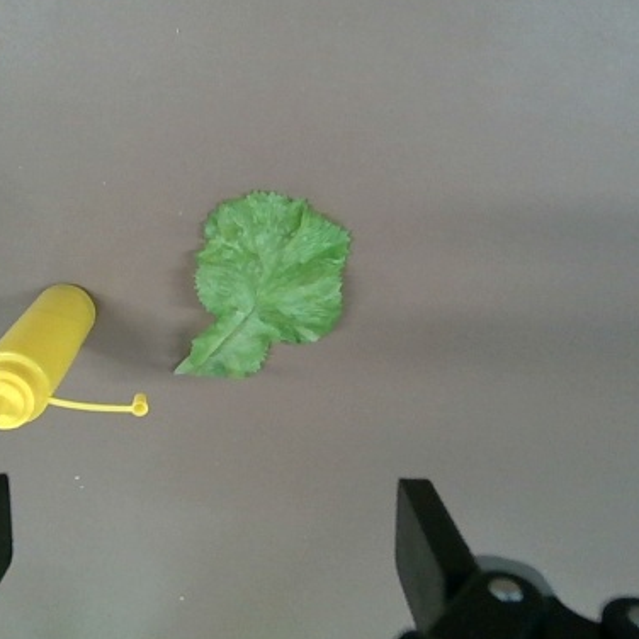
How far forward of the tool tip is the green lettuce leaf, along the tool axis in metres? Round it. Tell me briefly.
The green lettuce leaf: 0.33 m.
Hey, is the yellow squeeze bottle within 0.3 m of your fingertips right now?
Yes
Which horizontal and vertical shift centers the end effector on the green lettuce leaf in metres? Round it. Tell me briefly.
0.03 m right and 0.02 m up, roughly.
